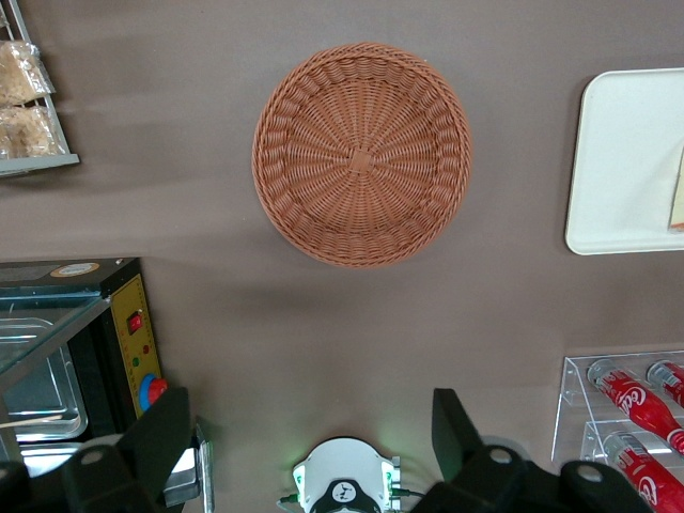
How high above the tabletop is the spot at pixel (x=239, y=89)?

0.0 centimeters

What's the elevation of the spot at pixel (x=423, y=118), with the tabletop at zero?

2.0 centimeters

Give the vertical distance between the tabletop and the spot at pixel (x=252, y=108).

0.0 centimeters

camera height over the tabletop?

62.5 centimeters

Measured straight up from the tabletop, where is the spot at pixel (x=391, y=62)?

5.4 centimeters

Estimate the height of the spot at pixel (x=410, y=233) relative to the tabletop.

3.9 centimeters

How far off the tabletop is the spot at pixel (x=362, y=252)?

4.2 centimeters

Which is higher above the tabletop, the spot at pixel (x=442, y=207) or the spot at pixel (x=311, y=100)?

the spot at pixel (x=442, y=207)

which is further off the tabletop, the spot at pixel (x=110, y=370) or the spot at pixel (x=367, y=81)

the spot at pixel (x=110, y=370)

